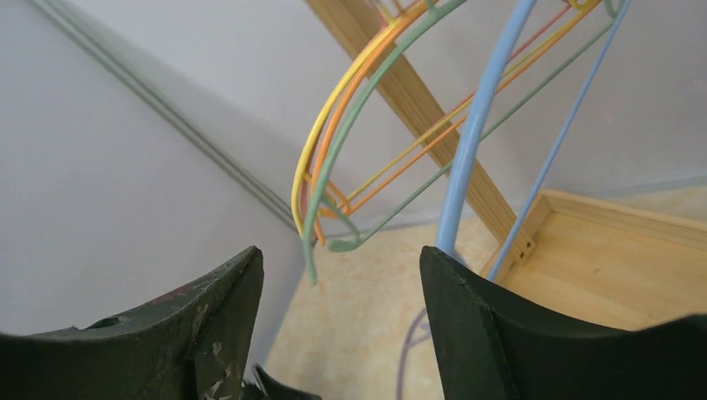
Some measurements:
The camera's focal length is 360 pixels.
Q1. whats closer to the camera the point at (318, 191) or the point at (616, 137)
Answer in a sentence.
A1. The point at (318, 191) is nearer the lens.

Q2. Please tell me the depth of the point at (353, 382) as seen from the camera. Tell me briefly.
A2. Roughly 69.3 centimetres from the viewpoint.

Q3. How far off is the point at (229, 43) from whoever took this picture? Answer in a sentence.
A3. It's roughly 65.9 centimetres from the lens.

